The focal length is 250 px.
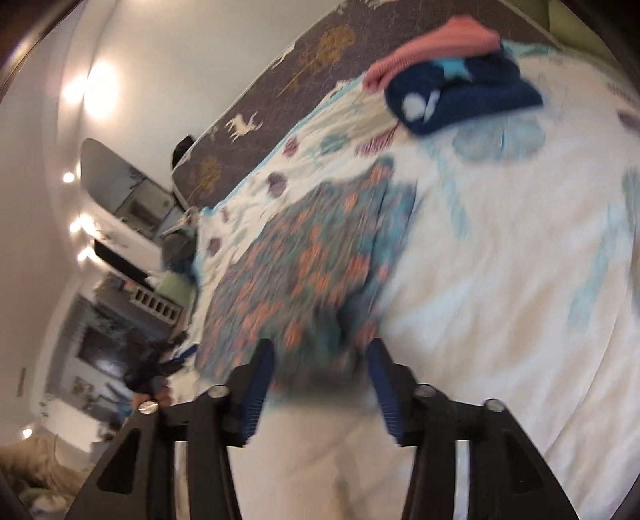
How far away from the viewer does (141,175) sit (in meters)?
2.764

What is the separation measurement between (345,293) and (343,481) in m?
0.139

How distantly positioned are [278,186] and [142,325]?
3.985 m

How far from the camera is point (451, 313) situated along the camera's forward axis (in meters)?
0.133

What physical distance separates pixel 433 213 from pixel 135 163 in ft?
7.317

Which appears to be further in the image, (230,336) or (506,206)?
(230,336)

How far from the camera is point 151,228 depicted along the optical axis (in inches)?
125.14

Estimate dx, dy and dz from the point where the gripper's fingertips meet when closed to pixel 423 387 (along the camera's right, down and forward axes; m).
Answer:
(0.036, 0.002, -0.049)

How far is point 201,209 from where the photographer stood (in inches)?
49.81

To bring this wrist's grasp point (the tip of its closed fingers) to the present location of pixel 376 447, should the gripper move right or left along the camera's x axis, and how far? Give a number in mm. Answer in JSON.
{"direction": "right", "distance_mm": 30}

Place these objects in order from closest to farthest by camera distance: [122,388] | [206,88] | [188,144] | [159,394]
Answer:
[122,388]
[159,394]
[206,88]
[188,144]

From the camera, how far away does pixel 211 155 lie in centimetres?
114.9

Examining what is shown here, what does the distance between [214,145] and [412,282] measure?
4.542 feet

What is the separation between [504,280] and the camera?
4.55 inches

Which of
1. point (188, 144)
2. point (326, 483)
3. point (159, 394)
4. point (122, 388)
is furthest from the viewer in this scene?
point (188, 144)

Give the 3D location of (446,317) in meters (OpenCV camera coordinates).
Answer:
(0.074, 0.021, 0.134)

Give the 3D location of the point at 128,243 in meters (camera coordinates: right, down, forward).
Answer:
(-2.446, -0.501, 2.413)

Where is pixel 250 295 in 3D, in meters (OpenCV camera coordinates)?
(-0.104, 0.019, 0.350)

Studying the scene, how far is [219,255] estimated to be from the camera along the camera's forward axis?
105.3 cm

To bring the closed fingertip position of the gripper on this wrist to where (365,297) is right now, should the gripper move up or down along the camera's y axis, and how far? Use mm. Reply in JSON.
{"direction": "up", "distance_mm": 26}

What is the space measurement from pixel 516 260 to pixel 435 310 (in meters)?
0.062

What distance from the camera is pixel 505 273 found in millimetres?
117

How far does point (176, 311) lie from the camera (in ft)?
11.827

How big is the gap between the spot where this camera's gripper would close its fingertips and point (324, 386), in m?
0.051

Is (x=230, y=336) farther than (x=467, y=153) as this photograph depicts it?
Yes

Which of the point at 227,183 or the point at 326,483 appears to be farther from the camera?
the point at 227,183

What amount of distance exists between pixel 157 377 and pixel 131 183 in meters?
3.872
